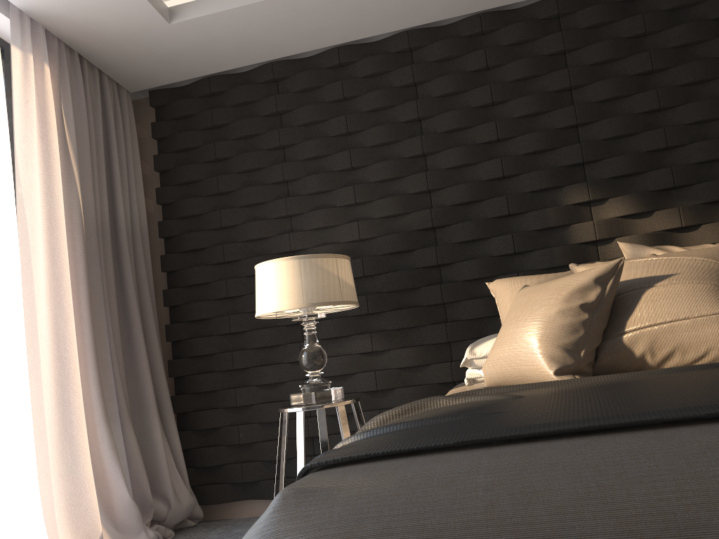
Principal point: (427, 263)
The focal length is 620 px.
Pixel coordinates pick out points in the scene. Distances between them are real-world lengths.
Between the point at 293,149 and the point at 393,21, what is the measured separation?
880 millimetres

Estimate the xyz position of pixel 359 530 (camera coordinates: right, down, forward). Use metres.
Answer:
(-0.11, 0.43, 0.99)

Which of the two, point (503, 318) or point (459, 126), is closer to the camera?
point (503, 318)

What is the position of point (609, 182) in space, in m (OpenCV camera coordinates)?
(0.90, -0.40, 3.06)

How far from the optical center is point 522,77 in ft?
10.5

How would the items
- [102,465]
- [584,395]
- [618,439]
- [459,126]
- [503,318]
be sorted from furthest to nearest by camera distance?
[459,126]
[102,465]
[503,318]
[584,395]
[618,439]

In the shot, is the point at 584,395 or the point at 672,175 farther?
the point at 672,175

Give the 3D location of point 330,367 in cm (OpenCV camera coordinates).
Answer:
(-51, 55, 324)

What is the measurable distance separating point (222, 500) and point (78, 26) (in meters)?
2.49

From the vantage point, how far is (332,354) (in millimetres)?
3283

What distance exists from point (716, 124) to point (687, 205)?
42 cm

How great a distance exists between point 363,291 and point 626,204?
1.41m

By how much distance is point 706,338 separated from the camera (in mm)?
1878

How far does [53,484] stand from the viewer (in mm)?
2587

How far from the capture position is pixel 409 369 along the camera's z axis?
3188 millimetres

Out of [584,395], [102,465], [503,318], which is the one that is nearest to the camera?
[584,395]

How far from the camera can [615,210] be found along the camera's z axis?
3030mm

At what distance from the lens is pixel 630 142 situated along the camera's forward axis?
307cm

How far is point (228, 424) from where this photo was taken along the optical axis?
3.37 metres

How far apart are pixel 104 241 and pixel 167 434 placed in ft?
3.51

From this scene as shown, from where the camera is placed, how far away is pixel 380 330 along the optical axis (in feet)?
10.6

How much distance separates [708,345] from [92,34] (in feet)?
10.1

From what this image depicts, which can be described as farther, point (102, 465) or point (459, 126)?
point (459, 126)
